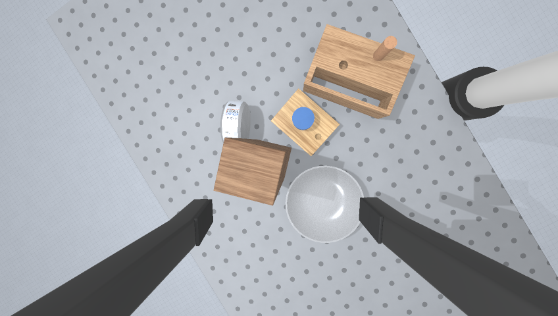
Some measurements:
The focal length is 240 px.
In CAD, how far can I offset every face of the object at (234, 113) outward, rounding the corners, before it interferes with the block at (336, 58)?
about 10.6 centimetres
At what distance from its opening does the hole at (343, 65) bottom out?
about 1.6 centimetres
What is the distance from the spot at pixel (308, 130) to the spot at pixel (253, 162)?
about 20.6 centimetres
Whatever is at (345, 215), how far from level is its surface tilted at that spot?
about 42 deg
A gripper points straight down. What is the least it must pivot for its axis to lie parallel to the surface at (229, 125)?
about 84 deg
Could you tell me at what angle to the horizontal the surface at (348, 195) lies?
about 41 deg
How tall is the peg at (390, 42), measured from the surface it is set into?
about 5.3 centimetres
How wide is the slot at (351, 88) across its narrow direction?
about 2.7 centimetres
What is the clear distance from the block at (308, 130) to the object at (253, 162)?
about 1.2 centimetres
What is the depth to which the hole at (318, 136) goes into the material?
about 0.8 centimetres
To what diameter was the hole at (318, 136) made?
about 1.2 centimetres
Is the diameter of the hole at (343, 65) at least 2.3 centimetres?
no
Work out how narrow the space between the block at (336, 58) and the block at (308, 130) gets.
about 0.5 centimetres
